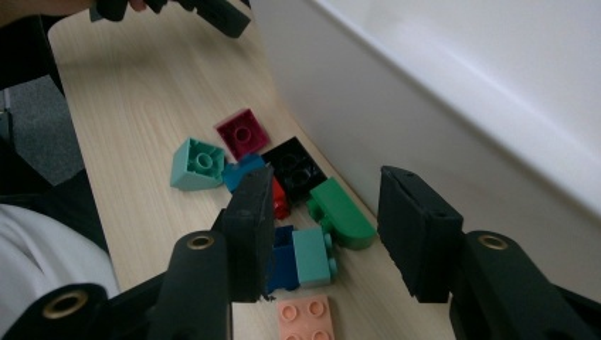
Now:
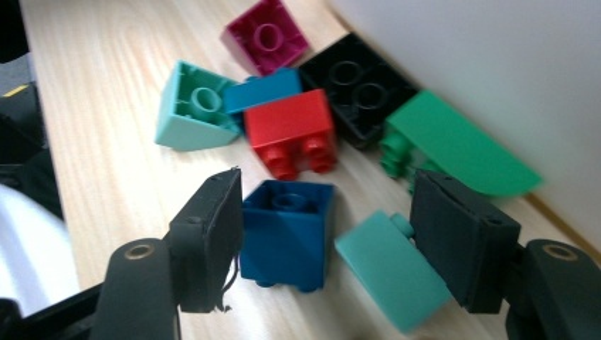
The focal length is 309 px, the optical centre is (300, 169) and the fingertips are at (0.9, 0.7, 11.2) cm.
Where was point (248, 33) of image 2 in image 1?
[231, 130]
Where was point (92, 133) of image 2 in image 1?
[122, 177]
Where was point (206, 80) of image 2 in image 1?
[204, 148]
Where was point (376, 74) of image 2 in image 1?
[306, 162]
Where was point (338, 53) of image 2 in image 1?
[286, 149]
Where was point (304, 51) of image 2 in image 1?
[264, 143]
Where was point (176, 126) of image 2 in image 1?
[187, 178]
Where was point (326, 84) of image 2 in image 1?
[278, 166]
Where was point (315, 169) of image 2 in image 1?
[279, 218]
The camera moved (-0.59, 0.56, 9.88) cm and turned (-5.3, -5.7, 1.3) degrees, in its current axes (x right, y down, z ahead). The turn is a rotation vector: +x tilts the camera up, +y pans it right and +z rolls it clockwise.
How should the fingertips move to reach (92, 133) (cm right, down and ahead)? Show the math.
In image 1: (122, 177)
Lens distortion: small
Without the rotation = (122, 177) rotated by (5.3, 5.7, -1.3) degrees = (161, 152)
Disparity in x = 161 - 92 = 69 px
Pixels from centre = 161 - 300 = -139 px
Depth = (focal length × move right - pixels from centre × move ahead) / disparity = (309 × (-0.59) - (-139) × 9.88) / 69 = (-182.31 - (-1373.32)) / 69 = 1191.01 / 69 = 17.3 cm
Right of the camera = (x - centre x) × depth / focal length = (92 - 300) × 17.3 / 309 = -11.6 cm
Down from the camera = (y - centre y) × depth / focal length = (133 - 169) × 17.3 / 309 = -2.0 cm
Offset = (right, down, depth) - fingertips = (-11.6, -2.0, 17.3) - (0.9, 0.7, 11.2) = (-12.5, -2.7, 6.1) cm
If I closed now, would that point be between the fingertips? no
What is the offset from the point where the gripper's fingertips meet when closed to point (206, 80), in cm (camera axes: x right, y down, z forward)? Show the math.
In image 1: (204, 148)
Lens distortion: small
Without the rotation = (204, 148) rotated by (5.3, 5.7, -1.3) degrees = (235, 122)
Disparity in y = 122 - 80 = 42 px
Pixels from centre = 122 - 169 = -47 px
Depth = (focal length × move down - pixels from centre × move ahead) / disparity = (309 × 0.56 - (-47) × 9.88) / 42 = (173.04 - (-464.36)) / 42 = 637.4 / 42 = 15.2 cm
Right of the camera = (x - centre x) × depth / focal length = (206 - 300) × 15.2 / 309 = -4.6 cm
Down from the camera = (y - centre y) × depth / focal length = (80 - 169) × 15.2 / 309 = -4.4 cm
Offset = (right, down, depth) - fingertips = (-4.6, -4.4, 15.2) - (0.9, 0.7, 11.2) = (-5.5, -5.1, 4.0) cm
If I closed now, would that point be between the fingertips? no
